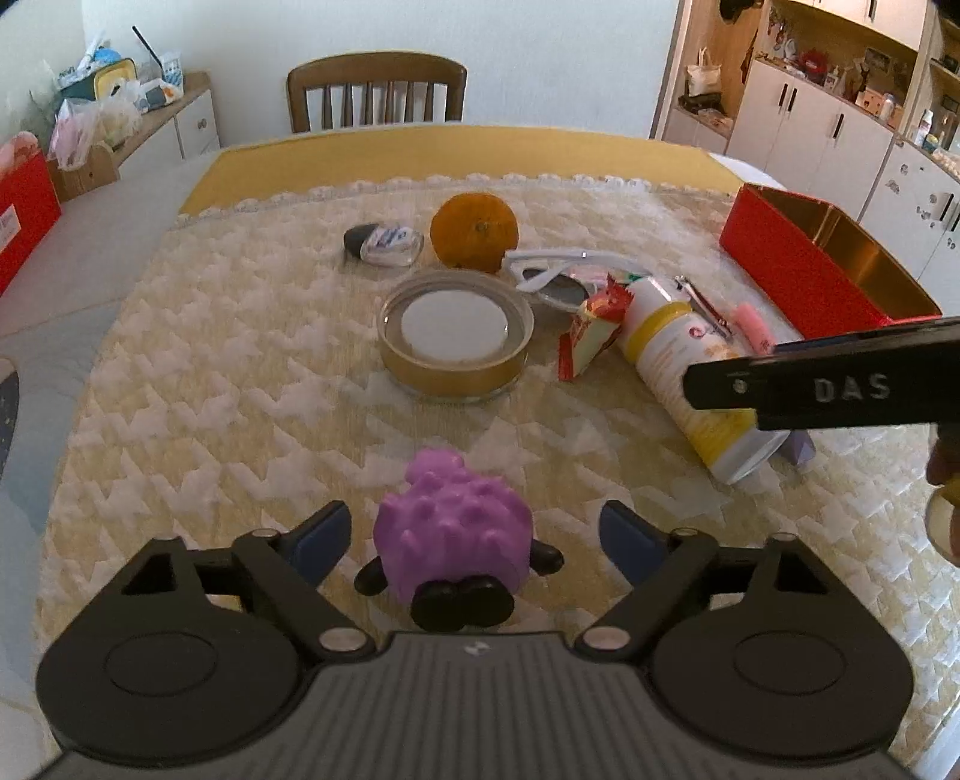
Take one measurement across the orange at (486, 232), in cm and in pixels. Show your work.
Physical size: about 5.2 cm
Edges: (430, 224), (518, 237)
Size in pixels = sqrt((518 - 430)^2 + (237 - 224)^2) = 89 px
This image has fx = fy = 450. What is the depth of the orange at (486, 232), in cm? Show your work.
Distance from the camera = focal length * physical size / size in pixels = 450 * 5.2 / 89 = 26.3 cm
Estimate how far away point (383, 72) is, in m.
0.835
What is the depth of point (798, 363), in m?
0.098
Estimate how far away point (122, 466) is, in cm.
17.1
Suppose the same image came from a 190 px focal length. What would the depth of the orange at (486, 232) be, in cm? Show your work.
Distance from the camera = focal length * physical size / size in pixels = 190 * 5.2 / 89 = 11.1 cm
